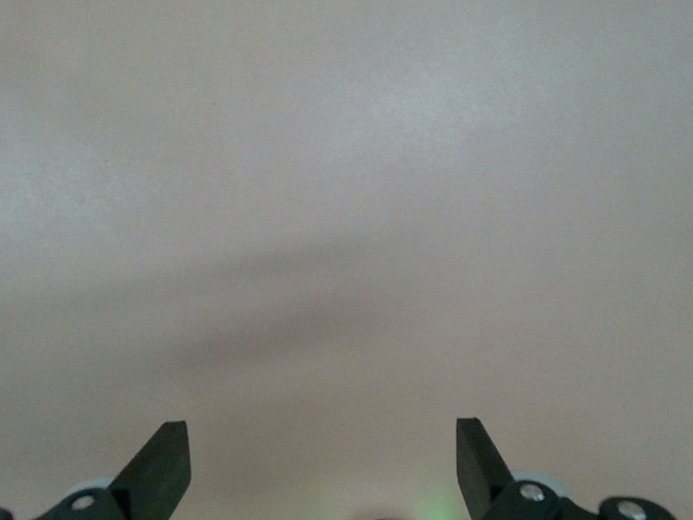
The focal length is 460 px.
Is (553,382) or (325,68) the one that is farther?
(553,382)

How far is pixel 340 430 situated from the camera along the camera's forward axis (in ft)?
2.256

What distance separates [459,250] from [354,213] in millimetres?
156

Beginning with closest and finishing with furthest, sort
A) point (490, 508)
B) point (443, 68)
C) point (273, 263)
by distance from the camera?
1. point (490, 508)
2. point (443, 68)
3. point (273, 263)

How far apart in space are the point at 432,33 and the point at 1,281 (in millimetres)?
697

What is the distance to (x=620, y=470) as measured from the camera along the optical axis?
2.240ft

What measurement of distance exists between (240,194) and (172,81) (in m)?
0.171

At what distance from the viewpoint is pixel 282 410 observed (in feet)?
2.245

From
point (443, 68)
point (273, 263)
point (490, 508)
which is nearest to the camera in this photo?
point (490, 508)

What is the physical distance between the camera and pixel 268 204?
2.064 feet

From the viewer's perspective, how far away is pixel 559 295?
0.637 meters

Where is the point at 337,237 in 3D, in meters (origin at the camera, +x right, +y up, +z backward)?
(-0.012, 0.031, -0.635)

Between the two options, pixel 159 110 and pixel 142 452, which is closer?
pixel 142 452

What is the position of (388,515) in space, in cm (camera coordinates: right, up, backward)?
(6.6, -40.5, -71.2)

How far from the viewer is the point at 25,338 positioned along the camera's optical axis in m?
0.677

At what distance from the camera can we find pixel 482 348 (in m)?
0.656

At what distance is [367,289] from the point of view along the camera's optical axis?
0.647m

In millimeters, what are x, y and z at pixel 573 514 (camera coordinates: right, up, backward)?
(53, -59, -103)

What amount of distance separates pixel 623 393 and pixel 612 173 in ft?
1.068

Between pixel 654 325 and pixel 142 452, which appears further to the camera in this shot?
pixel 654 325

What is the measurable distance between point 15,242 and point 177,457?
0.667 meters

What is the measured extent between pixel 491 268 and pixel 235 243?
0.361 m

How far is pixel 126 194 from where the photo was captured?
2.079 ft
